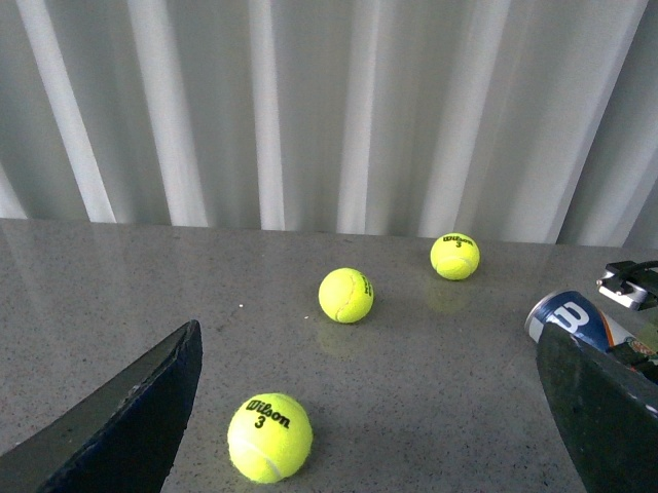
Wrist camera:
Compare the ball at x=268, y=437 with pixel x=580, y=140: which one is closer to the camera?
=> The ball at x=268, y=437
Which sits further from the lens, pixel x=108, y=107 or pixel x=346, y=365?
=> Pixel x=108, y=107
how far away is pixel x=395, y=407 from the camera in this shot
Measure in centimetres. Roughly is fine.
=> 41 centimetres
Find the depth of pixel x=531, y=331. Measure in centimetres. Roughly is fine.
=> 46 centimetres
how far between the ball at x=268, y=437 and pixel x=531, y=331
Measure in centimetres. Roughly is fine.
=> 31 centimetres
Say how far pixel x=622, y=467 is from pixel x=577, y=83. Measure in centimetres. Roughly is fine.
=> 64 centimetres
